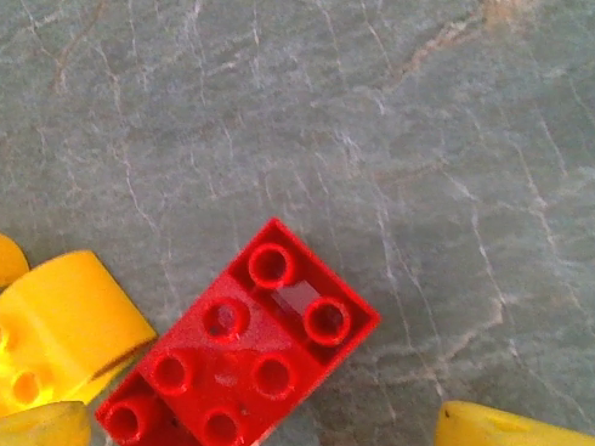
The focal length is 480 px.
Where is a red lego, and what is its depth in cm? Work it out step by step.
Pixel: (278, 320)
Edge pixels: (179, 322), (282, 419)
Size in pixels = sqrt((282 - 179)^2 + (419 - 322)^2) = 141 px
Actual size ≈ 3.1 cm
Depth = focal length * actual size / size in pixels = 480 * 3.1 / 141 = 10.6 cm
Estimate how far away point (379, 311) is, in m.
0.115
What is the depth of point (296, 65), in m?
0.124
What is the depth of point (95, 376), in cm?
11.5
